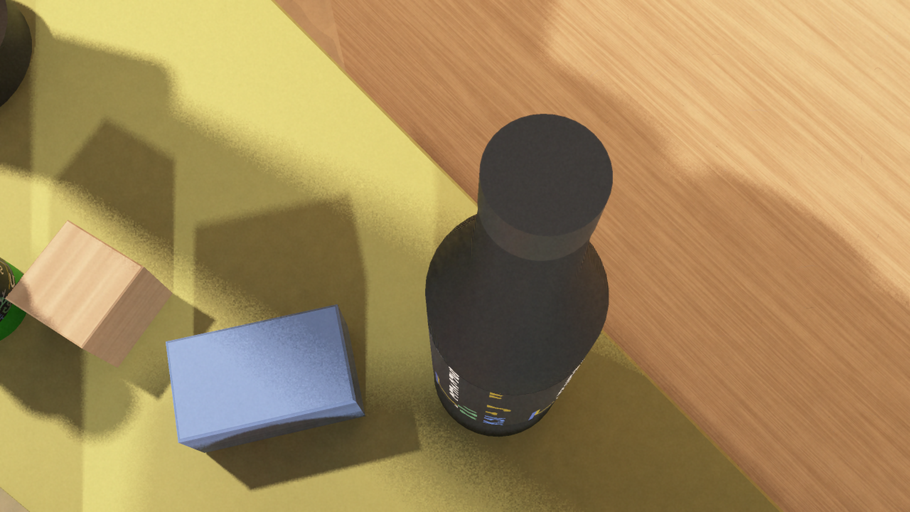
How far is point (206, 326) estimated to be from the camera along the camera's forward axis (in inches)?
16.55

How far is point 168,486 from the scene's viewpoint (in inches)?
15.59

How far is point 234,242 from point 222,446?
0.334ft

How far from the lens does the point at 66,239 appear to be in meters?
0.389

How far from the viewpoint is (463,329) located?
26.3 centimetres

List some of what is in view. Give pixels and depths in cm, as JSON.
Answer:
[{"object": "block", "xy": [264, 380], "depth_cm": 36.9}]

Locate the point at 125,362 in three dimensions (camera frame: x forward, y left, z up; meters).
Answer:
(0.415, 0.157, -0.051)

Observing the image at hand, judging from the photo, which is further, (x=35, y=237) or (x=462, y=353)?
(x=35, y=237)

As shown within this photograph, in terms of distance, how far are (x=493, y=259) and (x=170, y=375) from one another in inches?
8.10

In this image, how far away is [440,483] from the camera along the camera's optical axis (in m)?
0.397

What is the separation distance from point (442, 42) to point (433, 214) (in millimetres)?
321

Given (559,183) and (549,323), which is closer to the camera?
(559,183)

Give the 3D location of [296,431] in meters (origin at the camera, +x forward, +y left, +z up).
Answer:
(0.402, 0.073, -0.081)

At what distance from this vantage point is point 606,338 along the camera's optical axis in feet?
1.374

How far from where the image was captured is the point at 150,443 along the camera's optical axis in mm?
402

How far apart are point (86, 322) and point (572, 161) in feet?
0.868

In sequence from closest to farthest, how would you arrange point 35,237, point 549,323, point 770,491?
point 549,323
point 35,237
point 770,491

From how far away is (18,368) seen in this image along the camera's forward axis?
0.414 meters
